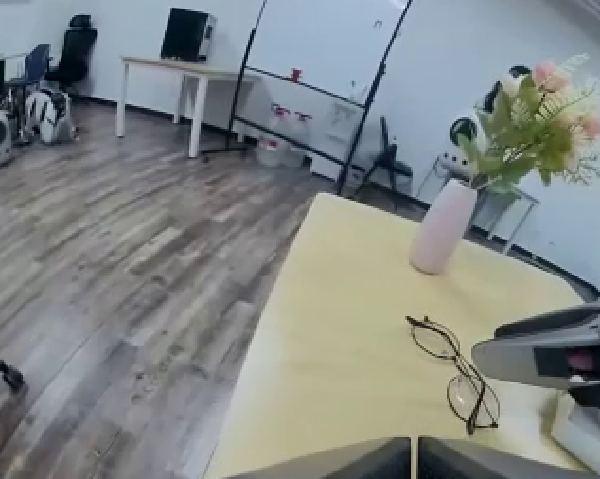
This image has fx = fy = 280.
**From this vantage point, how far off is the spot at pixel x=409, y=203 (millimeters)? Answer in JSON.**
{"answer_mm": 3205}

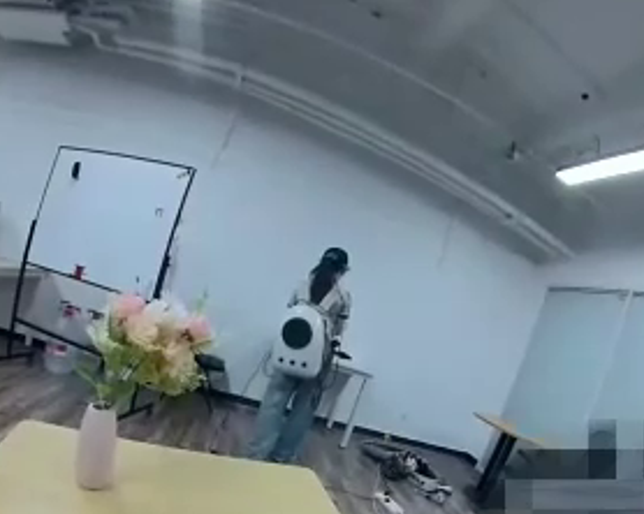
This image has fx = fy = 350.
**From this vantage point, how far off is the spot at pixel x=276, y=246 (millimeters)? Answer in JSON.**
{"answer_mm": 3588}

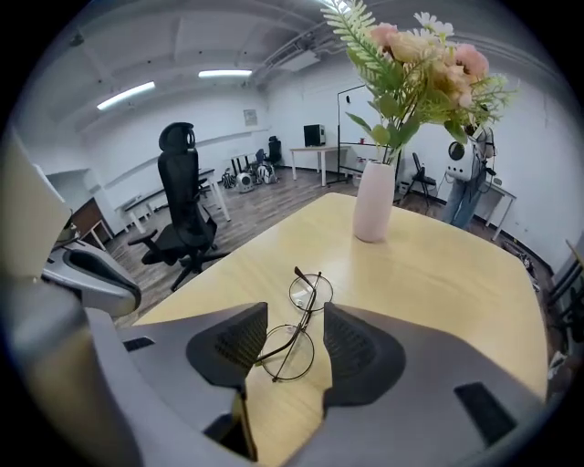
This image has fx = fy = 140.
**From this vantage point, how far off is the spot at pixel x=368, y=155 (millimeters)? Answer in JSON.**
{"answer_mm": 2461}

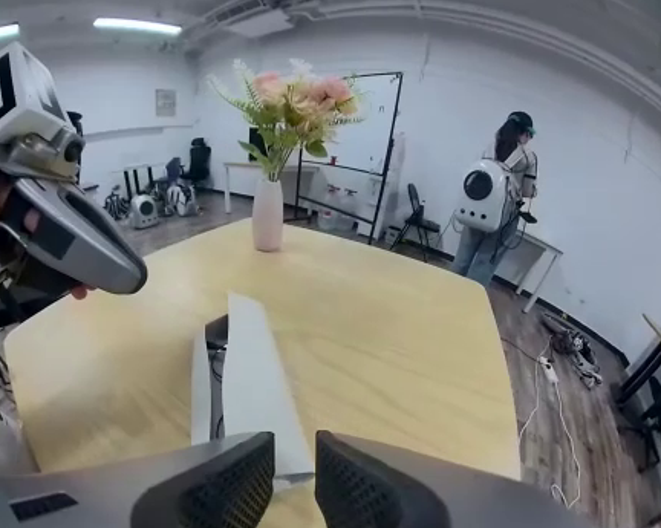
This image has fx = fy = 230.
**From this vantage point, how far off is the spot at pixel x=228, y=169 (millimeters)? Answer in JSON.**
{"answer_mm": 3253}

